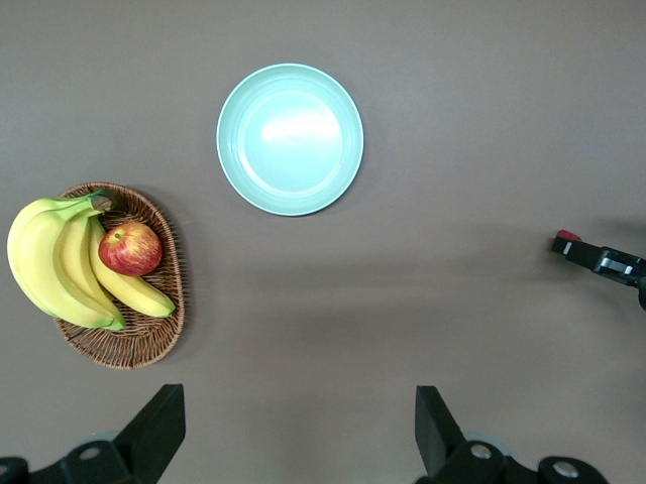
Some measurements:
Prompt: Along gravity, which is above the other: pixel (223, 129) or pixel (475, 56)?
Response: Pixel (223, 129)

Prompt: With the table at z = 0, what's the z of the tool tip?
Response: 40.9 cm

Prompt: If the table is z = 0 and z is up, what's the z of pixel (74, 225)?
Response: 7.5 cm

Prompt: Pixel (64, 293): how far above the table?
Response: 10.0 cm

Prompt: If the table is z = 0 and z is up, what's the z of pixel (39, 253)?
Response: 11.0 cm

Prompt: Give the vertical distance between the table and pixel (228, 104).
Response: 2.2 cm

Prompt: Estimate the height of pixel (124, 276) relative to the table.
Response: 4.7 cm

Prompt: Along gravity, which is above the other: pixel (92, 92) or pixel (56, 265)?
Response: Pixel (56, 265)

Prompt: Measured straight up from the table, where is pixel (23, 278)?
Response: 10.6 cm

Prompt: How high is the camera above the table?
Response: 55.9 cm

